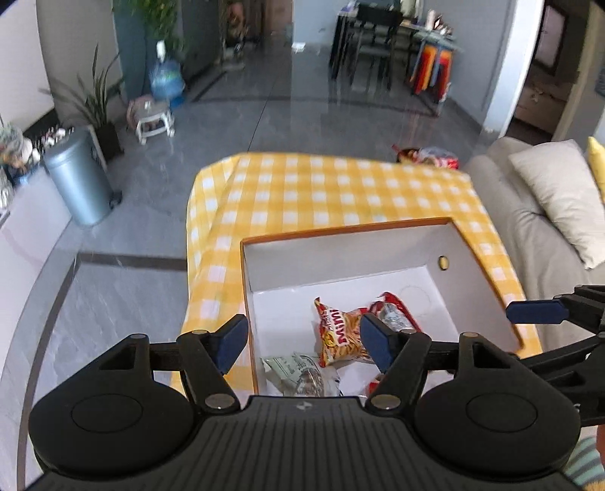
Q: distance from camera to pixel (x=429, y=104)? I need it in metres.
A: 2.244m
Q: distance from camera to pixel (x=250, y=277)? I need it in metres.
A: 0.375m
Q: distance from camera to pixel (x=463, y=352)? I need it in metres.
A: 0.077m
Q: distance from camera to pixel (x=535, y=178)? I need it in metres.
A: 0.567m
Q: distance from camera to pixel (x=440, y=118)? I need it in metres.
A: 2.050m
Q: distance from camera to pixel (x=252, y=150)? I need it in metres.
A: 1.438m
